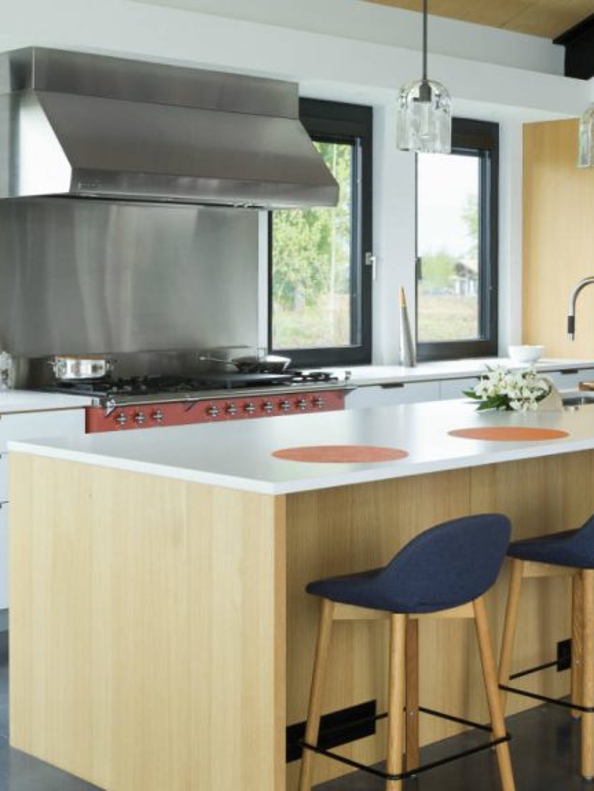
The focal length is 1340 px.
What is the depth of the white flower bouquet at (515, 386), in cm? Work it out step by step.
Endpoints: (465, 390), (555, 390)
True size ~ 32.1 cm
Size in the image = 555 - 465 = 90 px
Depth = focal length * true size / size in the image = 1340 * 32.1 / 90 = 477.9 cm
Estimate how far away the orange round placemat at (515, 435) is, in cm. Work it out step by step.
Endpoints: (449, 434), (568, 434)
True size ~ 35.7 cm
Size in the image = 568 - 449 = 119 px
Depth = focal length * true size / size in the image = 1340 * 35.7 / 119 = 402.0 cm
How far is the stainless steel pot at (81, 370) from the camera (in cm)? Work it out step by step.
Endpoints: (50, 368), (112, 368)
True size ~ 27.6 cm
Size in the image = 112 - 50 = 62 px
Depth = focal length * true size / size in the image = 1340 * 27.6 / 62 = 596.5 cm
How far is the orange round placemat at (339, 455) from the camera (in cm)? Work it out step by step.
Endpoints: (272, 454), (407, 454)
True size ~ 35.7 cm
Size in the image = 407 - 272 = 135 px
Depth = focal length * true size / size in the image = 1340 * 35.7 / 135 = 354.4 cm
